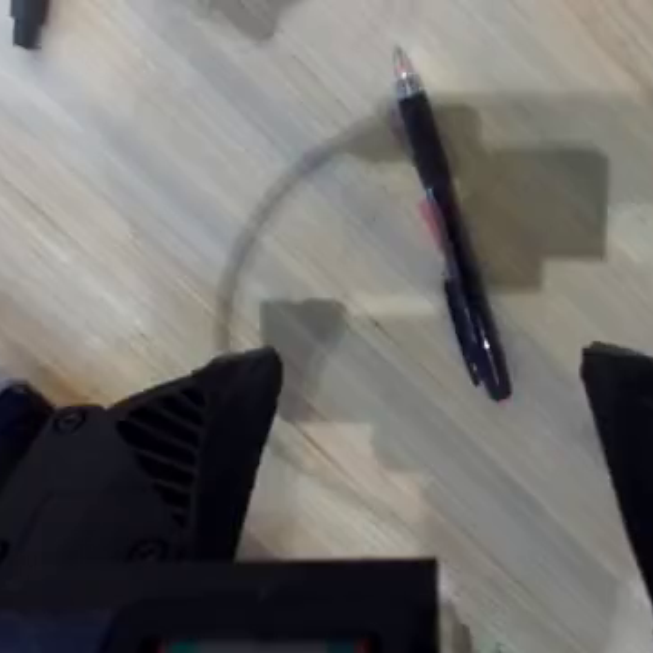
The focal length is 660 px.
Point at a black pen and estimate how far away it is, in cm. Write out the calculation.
Pixel: (474, 320)
Endpoints: (394, 52), (496, 399)
Span in pixels = sqrt((496 - 394)^2 + (399 - 52)^2) = 362 px
Real span: about 14.3 cm
Distance = focal length * real span / span in pixels = 660 * 14.3 / 362 = 26.1 cm
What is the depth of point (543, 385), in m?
0.285
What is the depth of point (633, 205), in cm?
26.0
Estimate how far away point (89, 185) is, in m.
0.268
